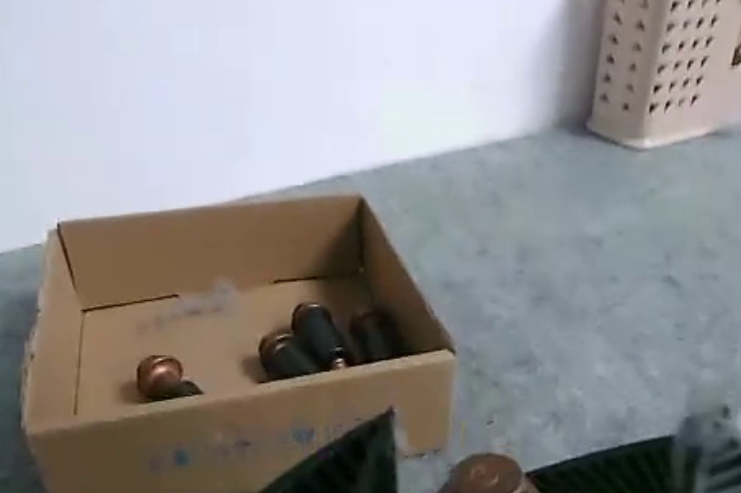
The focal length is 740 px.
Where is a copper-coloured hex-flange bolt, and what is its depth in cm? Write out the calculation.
Location: (282, 357)
Endpoints: (267, 373), (300, 346)
Size in the image = √((300 - 267)² + (373 - 346)²) = 43 px
Real size ≈ 2.0 cm
Depth = focal length · real size / size in the image = 740 · 2.0 / 43 = 34.4 cm
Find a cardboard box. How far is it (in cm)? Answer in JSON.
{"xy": [189, 284], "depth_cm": 39.9}
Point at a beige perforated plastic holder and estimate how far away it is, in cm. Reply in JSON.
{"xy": [684, 53], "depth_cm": 60.5}
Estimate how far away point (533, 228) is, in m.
0.471
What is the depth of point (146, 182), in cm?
47.8
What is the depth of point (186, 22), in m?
0.447
